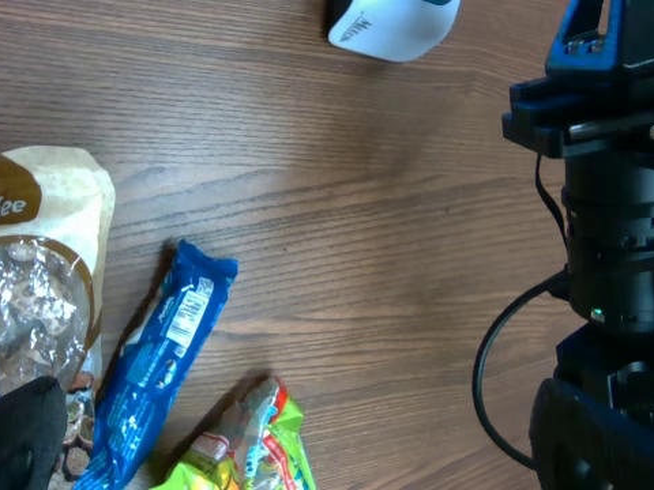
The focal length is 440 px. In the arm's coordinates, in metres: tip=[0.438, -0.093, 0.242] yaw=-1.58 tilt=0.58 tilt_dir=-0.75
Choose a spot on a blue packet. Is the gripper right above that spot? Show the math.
Blue packet: at (161, 347)
Where the gripper would land: (153, 278)
Error right in the image: about 0.001 m
Error up in the image: about -0.042 m
Image right, in the arm's axes = (cos(yaw), sin(yaw)) = (cos(-1.58), sin(-1.58)) = (-0.009, -1.000)
Image up, in the arm's axes = (-sin(yaw), cos(yaw)) = (1.000, -0.009)
Move = error right * image right + error up * image up = 0.001 * (-0.009, -1.000) + (-0.042) * (1.000, -0.009) = (-0.042, -0.001) m
Goal = tip + move = (0.438, -0.093) + (-0.042, -0.001) = (0.396, -0.094) m
Distance to move = sqrt((-0.042)^2 + (-0.001)^2) = 0.042 m
Lined up (within 0.02 m)? 0.042 >= 0.02, so no
